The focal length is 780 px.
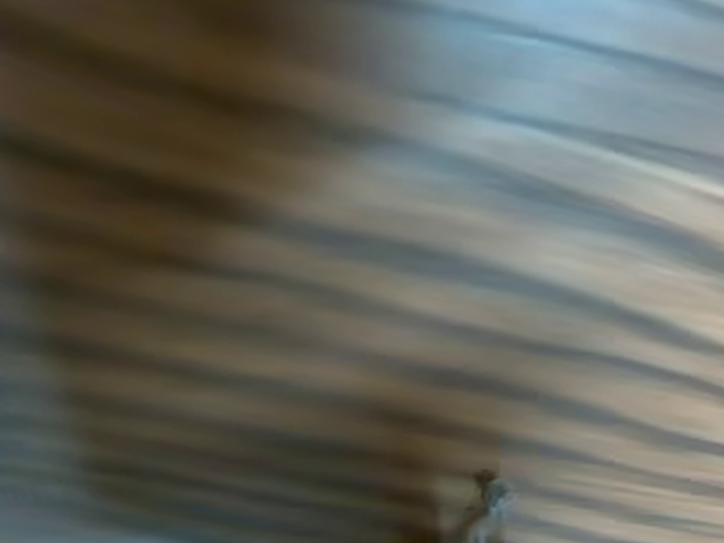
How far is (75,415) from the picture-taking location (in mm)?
81

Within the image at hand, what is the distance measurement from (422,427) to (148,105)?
1.67 inches

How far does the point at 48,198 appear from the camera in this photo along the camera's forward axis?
0.239 ft

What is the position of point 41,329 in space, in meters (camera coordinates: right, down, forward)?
(-0.030, 0.006, 0.077)

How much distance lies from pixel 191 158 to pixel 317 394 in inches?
1.06

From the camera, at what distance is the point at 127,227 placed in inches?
2.93

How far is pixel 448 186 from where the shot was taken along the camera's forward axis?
0.248 ft

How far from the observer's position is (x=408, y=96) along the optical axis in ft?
0.24

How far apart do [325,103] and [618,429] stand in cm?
5.0

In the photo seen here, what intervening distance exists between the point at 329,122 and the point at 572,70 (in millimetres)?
23

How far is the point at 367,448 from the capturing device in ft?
0.28

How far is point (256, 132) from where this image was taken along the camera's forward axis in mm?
72

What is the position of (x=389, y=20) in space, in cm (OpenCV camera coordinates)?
(0.3, -2.2, 7.0)

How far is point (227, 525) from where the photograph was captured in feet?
0.29

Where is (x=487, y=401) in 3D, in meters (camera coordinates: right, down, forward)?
(0.014, 0.014, 0.085)

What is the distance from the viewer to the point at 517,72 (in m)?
0.07
